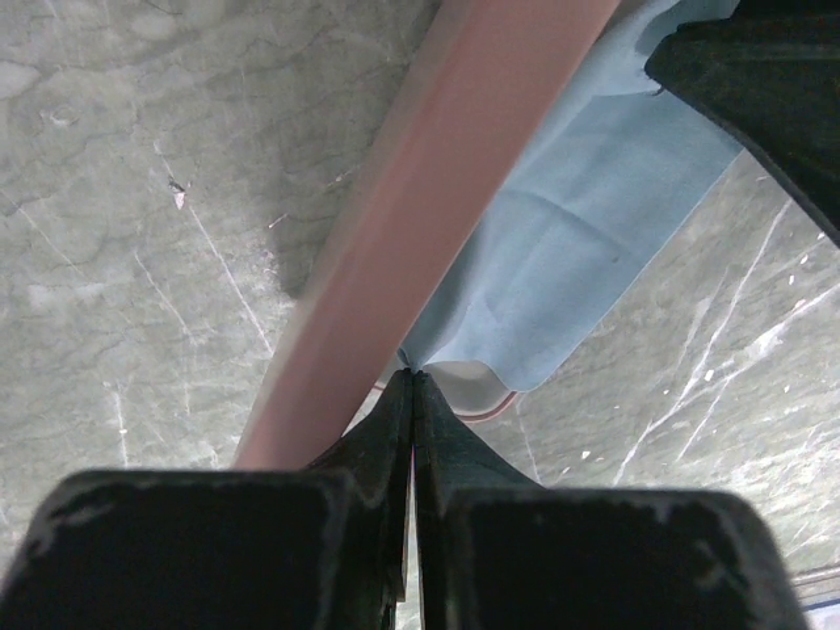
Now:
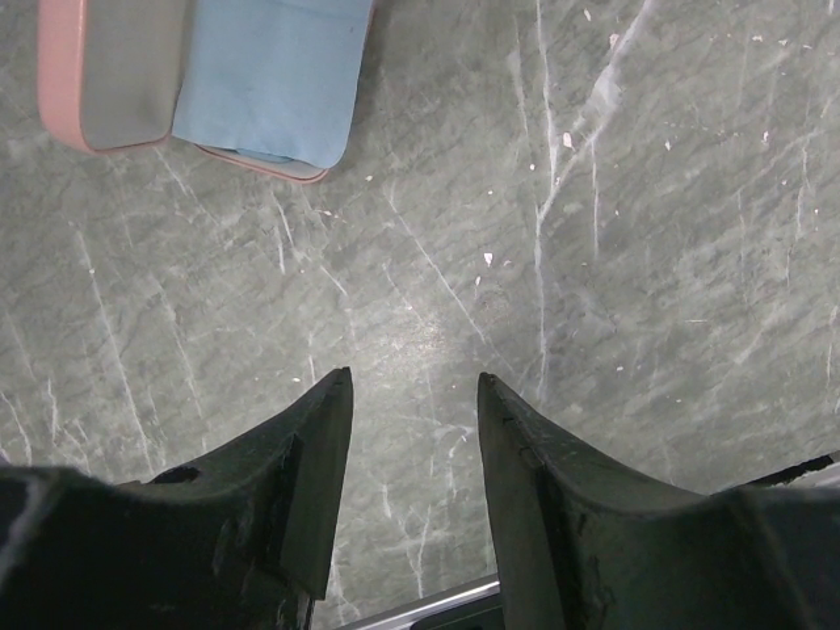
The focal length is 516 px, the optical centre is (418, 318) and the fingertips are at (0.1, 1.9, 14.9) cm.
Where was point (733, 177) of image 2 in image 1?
[818, 416]
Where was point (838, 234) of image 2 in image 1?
out of view
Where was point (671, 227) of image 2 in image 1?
[749, 445]
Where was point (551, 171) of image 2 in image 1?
[681, 396]
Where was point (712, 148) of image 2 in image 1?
[817, 395]
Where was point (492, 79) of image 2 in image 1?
[674, 318]
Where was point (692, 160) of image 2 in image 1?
[797, 401]
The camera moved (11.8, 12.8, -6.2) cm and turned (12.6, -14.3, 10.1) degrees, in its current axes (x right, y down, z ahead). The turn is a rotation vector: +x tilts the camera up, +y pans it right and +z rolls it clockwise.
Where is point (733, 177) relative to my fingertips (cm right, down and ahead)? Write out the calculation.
Same point in image 1: (818, 416)
Lens distortion: small
With the camera's turn undone = (818, 416) rotated by (-12.6, 14.3, -10.1) degrees = (1150, 475)
Parallax in x = 1150 - 733 = 417 px
Pixels from centre = 1150 - 418 = 732 px
Depth = (focal length * move right - pixels from centre * move ahead) / parallax = (516 * 11.8 - 732 * (-6.2)) / 417 = (6088.8 - (-4538.4)) / 417 = 10627.2 / 417 = 25.5 cm
Right of the camera ~ 15.8 cm
Down from the camera ~ -7.0 cm
From the fingertips = (right, down, depth) - fingertips = (15.8, -7.0, 25.5) - (0.1, 1.9, 14.9) = (15.7, -8.9, 10.6) cm
Is that point where the fingertips would close? no
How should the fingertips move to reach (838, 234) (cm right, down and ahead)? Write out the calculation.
Same point in image 1: out of view, so can't triangulate
Depth ~ 26.4 cm
Right of the camera ~ 21.8 cm
Down from the camera ~ -4.4 cm
From the fingertips = (right, down, depth) - fingertips = (21.8, -4.4, 26.4) - (0.1, 1.9, 14.9) = (21.7, -6.3, 11.5) cm
Is that point where the fingertips would close? no
